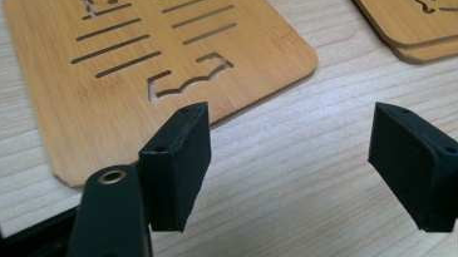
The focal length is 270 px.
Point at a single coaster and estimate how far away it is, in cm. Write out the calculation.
Location: (148, 50)
Endpoints: (30, 94), (281, 16)
Apparent span = sqrt((281 - 30)^2 + (94 - 16)^2) = 263 px
True span ≈ 14.4 cm
Distance = focal length * true span / apparent span = 270 * 14.4 / 263 = 14.8 cm
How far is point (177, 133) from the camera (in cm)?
7.6
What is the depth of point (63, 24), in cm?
15.8
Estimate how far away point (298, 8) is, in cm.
18.4
